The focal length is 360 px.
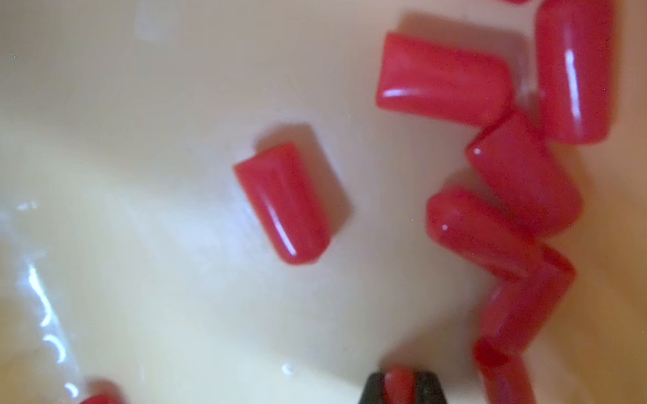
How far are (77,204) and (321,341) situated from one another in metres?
0.064

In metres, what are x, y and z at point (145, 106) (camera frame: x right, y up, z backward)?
(-0.035, 0.018, -0.081)

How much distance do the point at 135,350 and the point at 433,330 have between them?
82mm

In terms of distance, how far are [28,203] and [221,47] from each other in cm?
5.9

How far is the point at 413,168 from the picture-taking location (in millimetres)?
74

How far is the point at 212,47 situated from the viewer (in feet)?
0.241

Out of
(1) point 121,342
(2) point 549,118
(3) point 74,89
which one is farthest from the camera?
(1) point 121,342

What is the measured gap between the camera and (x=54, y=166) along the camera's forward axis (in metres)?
0.091

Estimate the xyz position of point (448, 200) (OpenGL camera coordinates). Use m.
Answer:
(0.026, 0.000, -0.070)

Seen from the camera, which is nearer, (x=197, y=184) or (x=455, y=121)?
(x=455, y=121)

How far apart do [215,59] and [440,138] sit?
4.6 centimetres

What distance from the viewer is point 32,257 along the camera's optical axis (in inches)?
4.09

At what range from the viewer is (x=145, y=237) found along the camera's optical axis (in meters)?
0.094

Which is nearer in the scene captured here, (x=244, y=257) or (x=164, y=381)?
(x=244, y=257)

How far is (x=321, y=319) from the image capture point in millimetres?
94

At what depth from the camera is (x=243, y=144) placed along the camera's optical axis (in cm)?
8.0

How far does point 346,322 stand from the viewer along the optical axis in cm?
9.3

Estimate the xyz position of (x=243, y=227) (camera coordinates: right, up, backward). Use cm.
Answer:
(-1.7, -0.5, -8.8)

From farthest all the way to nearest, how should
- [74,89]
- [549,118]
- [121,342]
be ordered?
[121,342] → [74,89] → [549,118]

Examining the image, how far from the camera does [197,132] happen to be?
0.081 metres

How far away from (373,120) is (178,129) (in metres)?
0.041

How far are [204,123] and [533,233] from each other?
72 mm
